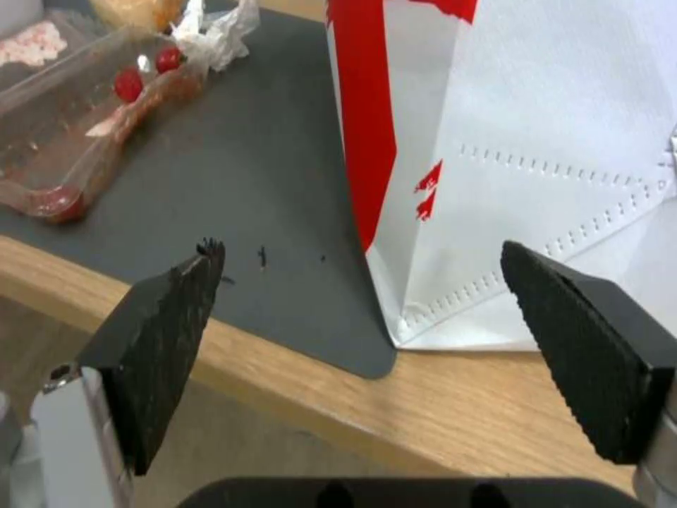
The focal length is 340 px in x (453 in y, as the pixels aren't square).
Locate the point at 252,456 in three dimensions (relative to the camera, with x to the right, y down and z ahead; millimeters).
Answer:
(-252, 440, 992)

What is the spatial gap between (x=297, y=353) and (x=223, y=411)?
965 mm

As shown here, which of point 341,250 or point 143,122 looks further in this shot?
point 143,122

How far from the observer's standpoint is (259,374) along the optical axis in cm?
18.3

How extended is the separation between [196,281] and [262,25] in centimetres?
41.9

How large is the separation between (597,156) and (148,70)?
1.180ft

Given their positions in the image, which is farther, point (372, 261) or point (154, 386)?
point (372, 261)

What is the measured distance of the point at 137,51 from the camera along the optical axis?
336mm

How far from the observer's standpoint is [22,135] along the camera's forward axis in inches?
9.99

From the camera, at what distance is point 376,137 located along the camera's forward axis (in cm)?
16.5

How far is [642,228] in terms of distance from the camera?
0.486 ft

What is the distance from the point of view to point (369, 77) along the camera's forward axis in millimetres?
158

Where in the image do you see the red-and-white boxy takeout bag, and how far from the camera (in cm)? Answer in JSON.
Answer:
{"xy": [507, 142], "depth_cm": 13.5}

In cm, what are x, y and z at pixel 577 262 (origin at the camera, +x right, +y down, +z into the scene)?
(11.2, 0.3, 15.8)

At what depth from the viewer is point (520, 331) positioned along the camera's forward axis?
181mm

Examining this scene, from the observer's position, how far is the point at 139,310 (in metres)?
0.081
